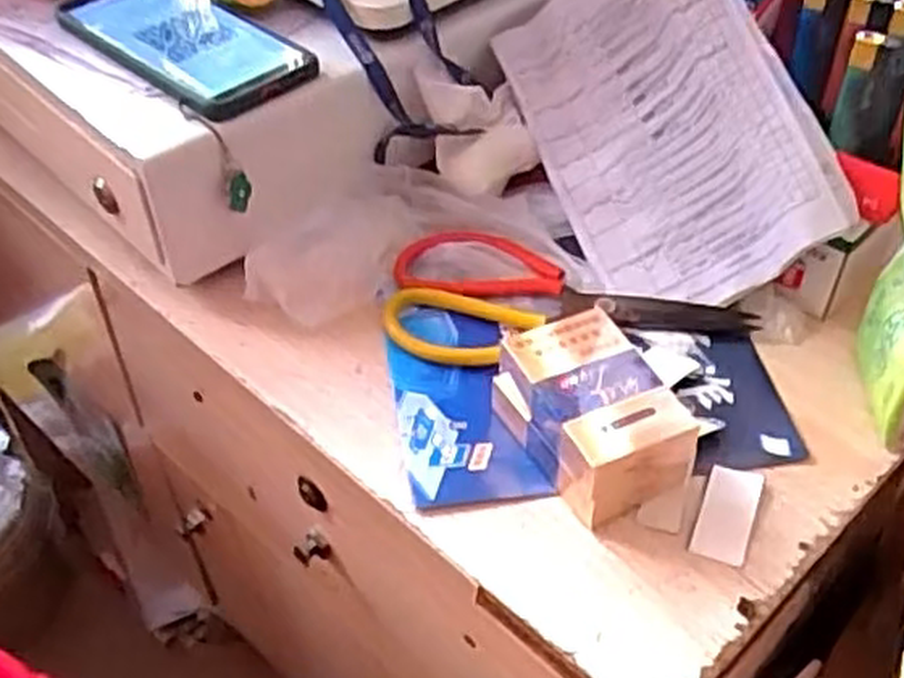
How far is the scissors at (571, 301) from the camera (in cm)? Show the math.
Opposite edges: (383, 316), (756, 318)
Real size across the line of sight ~ 20.8 cm
Size in the image = sqrt((756 - 383)**2 + (318 - 316)**2) = 373 px
Focal length ~ 960 px
Depth = focal length * real size / size in the image = 960 * 20.8 / 373 = 53.5 cm
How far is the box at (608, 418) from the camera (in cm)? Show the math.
Opposite edges: (526, 330), (654, 499)
Real size across the line of sight ~ 10.0 cm
Size in the image = sqrt((654 - 526)**2 + (499 - 330)**2) = 212 px
Depth = focal length * real size / size in the image = 960 * 10.0 / 212 = 45.3 cm
